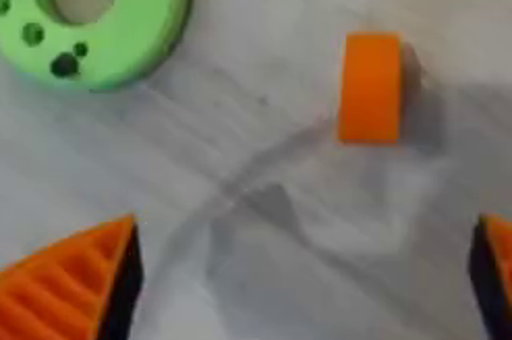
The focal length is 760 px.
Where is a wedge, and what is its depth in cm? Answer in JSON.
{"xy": [372, 86], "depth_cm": 26.8}
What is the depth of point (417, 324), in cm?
33.7
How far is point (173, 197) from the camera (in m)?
0.343
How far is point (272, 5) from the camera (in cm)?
33.0
